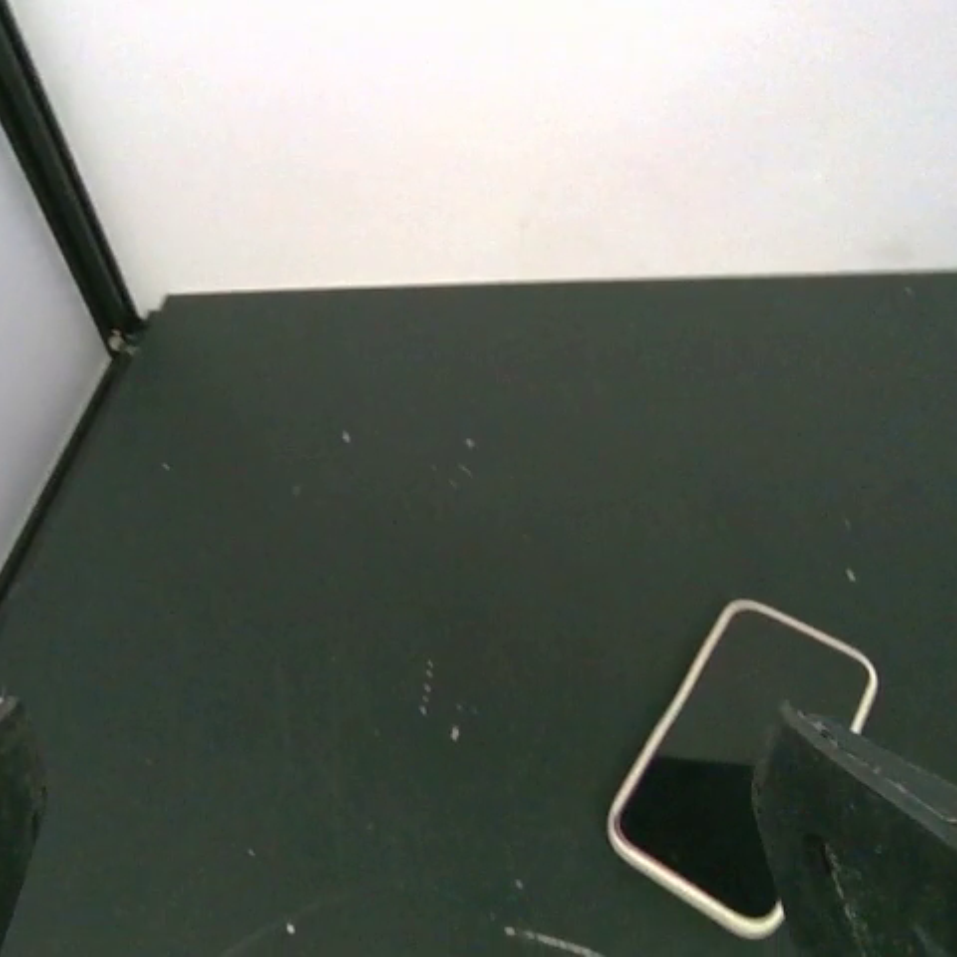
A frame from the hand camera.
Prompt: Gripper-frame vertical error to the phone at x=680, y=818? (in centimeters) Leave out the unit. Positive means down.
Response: 20.9

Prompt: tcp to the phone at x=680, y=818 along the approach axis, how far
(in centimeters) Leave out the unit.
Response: 17.5

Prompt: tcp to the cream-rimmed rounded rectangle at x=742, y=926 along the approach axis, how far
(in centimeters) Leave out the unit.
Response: 13.5

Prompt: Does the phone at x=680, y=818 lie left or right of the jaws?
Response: right

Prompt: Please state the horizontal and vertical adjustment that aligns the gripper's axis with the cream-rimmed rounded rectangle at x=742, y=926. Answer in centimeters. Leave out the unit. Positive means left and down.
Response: (-13.9, 22.5)

